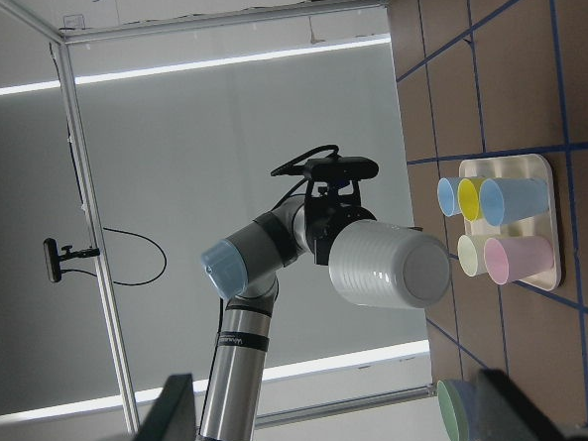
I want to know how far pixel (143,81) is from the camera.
Close to 230.0 cm.
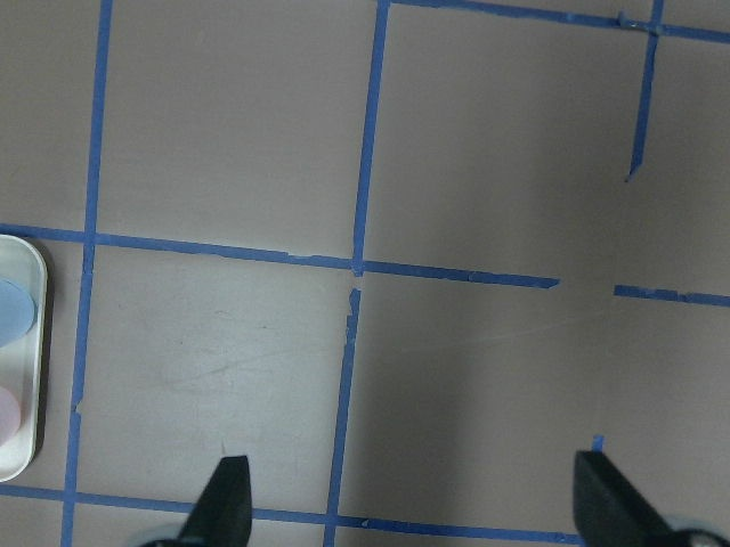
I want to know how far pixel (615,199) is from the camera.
Close to 48.3 cm.
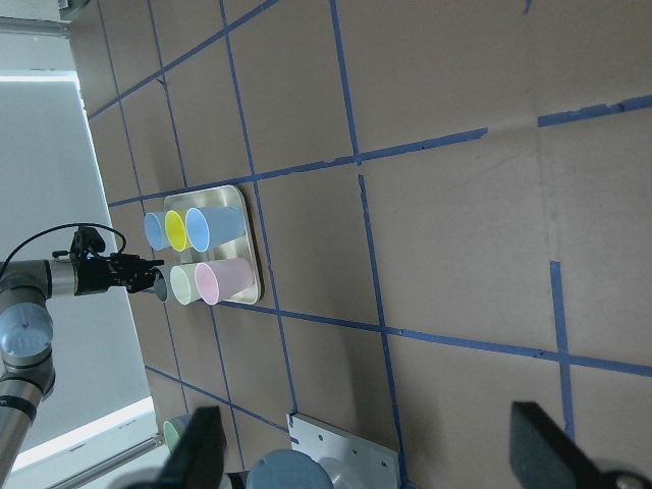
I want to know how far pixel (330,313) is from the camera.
Close to 73.5 cm.
